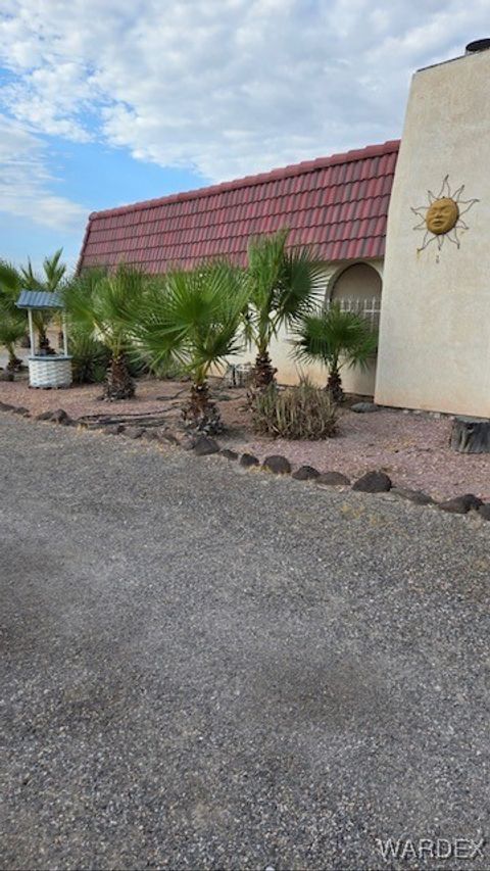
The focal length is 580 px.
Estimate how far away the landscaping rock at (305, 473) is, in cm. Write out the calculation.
Endpoints: (291, 474), (319, 474)
True size: about 29.7 cm
Size in the image = 319 - 291 = 28 px
Depth = focal length * true size / size in the image = 580 * 29.7 / 28 = 615.2 cm
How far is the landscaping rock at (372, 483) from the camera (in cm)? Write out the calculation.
Endpoints: (353, 483), (391, 483)
True size: about 38.1 cm
Size in the image = 391 - 353 = 38 px
Depth = focal length * true size / size in the image = 580 * 38.1 / 38 = 581.5 cm
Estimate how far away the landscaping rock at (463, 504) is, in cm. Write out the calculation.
Endpoints: (443, 510), (481, 499)
True size: about 35.0 cm
Size in the image = sqrt((481 - 443)^2 + (510 - 499)^2) = 40 px
Depth = focal length * true size / size in the image = 580 * 35.0 / 40 = 507.5 cm
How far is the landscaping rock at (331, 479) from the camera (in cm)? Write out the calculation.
Endpoints: (315, 480), (350, 480)
True size: about 35.5 cm
Size in the image = 350 - 315 = 35 px
Depth = focal length * true size / size in the image = 580 * 35.5 / 35 = 588.3 cm
